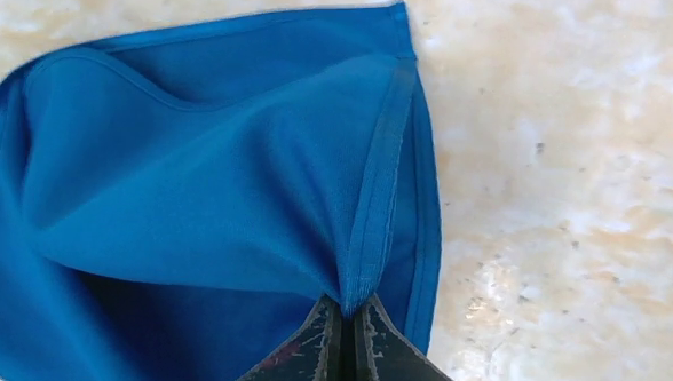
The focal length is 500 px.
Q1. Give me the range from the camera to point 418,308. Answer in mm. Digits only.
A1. 260

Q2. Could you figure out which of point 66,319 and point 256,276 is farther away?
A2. point 66,319

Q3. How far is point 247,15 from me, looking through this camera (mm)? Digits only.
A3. 285

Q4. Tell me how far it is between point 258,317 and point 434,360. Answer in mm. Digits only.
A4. 99

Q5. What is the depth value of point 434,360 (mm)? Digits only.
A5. 265

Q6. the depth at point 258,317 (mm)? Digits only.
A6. 264

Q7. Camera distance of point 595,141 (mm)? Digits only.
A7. 264

